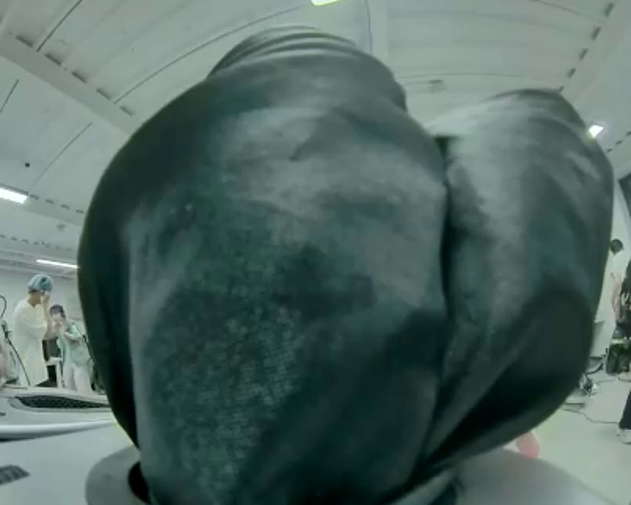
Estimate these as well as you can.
(1) What's the z-distance of the spot at pixel x=74, y=207 from the camera?
Solution: Roughly 2.44 meters from the viewpoint.
(2) Length of the straight line joining the spot at pixel x=72, y=171 and the spot at pixel x=137, y=94?
Solution: 1.42 meters
(3) Assess if the spot at pixel x=153, y=112 is at a larger distance from the camera than the spot at pixel x=426, y=90.
Solution: no
(4) Quick one: the spot at pixel x=168, y=91 or the spot at pixel x=72, y=171, which is farther out from the camera?
Solution: Farther: the spot at pixel x=72, y=171
(5) Need depth of the spot at pixel x=137, y=94 from the camera.
Solution: The spot at pixel x=137, y=94 sits about 1.43 meters away.
(6) what depth is the spot at pixel x=154, y=105 at
Solution: It's about 1.59 meters away.
